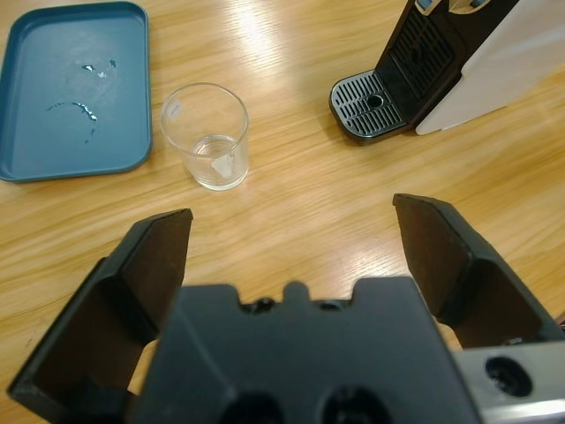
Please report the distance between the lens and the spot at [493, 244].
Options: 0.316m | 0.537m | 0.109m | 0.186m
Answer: 0.316m
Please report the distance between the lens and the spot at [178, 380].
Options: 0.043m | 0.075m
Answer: 0.043m
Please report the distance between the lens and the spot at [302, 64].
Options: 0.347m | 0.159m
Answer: 0.347m
